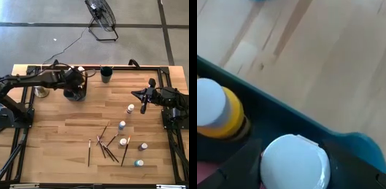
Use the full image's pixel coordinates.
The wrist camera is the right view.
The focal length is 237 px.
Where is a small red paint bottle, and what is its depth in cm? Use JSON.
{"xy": [292, 172], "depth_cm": 8.6}
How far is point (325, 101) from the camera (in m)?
0.227
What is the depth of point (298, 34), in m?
0.243
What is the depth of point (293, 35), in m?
0.243
